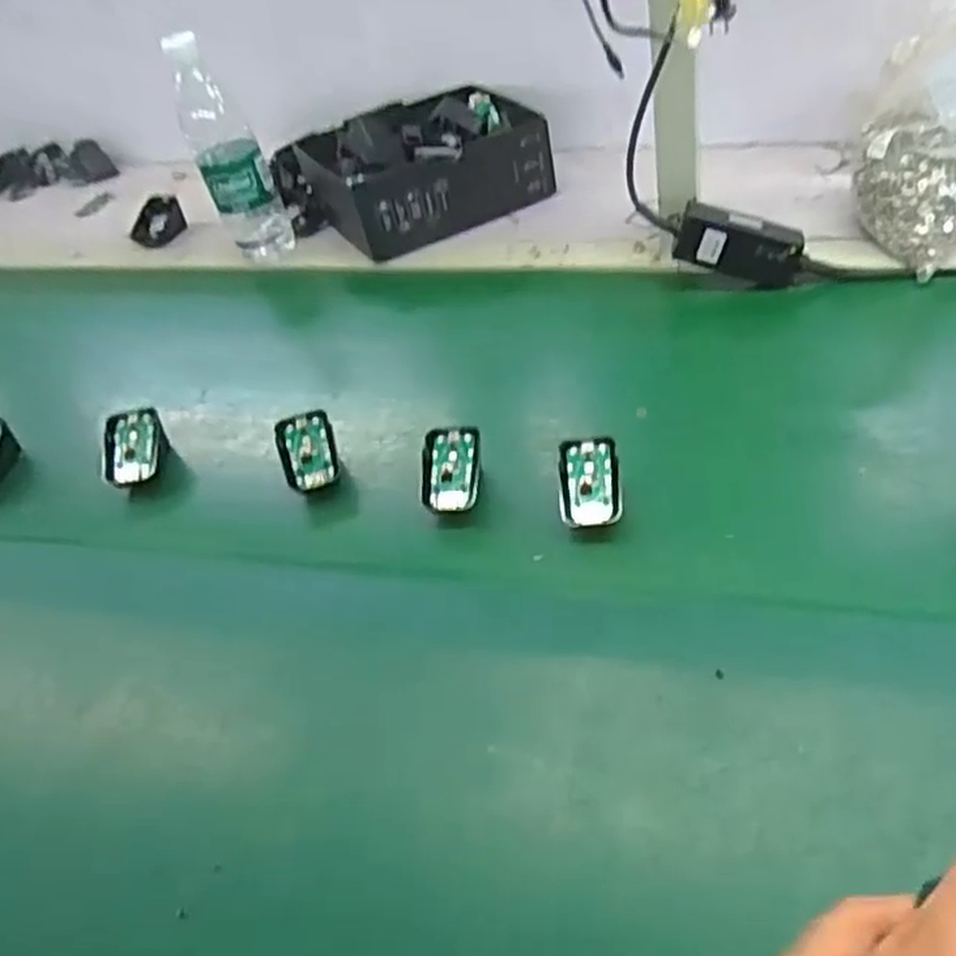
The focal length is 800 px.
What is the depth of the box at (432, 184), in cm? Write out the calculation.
Edges: (320, 208), (547, 121)
True span ~ 27.9 cm
Apparent span = sqrt((547 - 320)**2 + (208 - 121)**2) = 243 px
Depth = focal length * true span / apparent span = 800 * 27.9 / 243 = 91.9 cm
